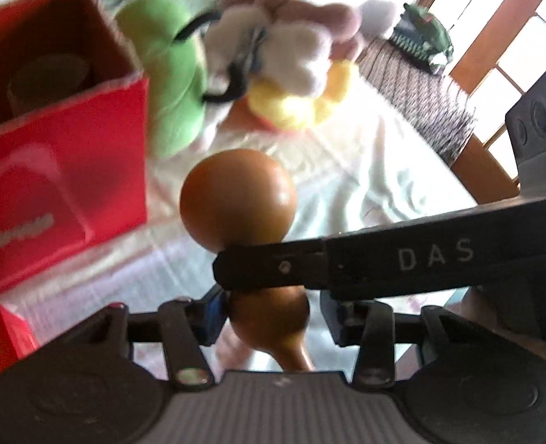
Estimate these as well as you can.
From where the camera is, is the open red box seen at (47, 168) the more distant one compared to the toy tank seen at (424, 35)? Write 1 for yes and 0 for no.
0
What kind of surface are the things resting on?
They are resting on a pale surface with a repeating pattern of small pinkish marks.
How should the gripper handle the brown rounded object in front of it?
Close the jaws gently around its narrow middle so that the smooth, rounded shape doesn't slip out.
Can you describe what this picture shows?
A black gripper is positioned at a shiny brown gourd-shaped object on a patterned pale surface, with a red box and several colourful soft toys behind it.
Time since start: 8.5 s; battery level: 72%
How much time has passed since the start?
8.5 seconds
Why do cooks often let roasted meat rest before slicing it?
Resting helps the meat keep more of its juices when it is cut.
